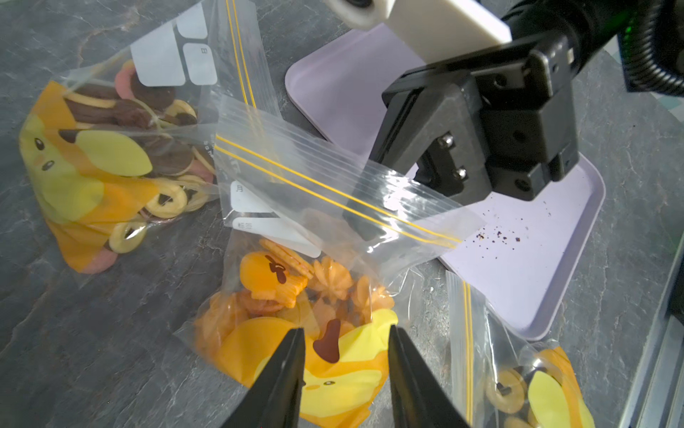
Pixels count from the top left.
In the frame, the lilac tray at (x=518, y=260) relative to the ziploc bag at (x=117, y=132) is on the right.
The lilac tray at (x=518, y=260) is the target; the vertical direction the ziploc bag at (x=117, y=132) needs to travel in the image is down.
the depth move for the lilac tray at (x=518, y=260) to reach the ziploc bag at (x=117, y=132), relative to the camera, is closer
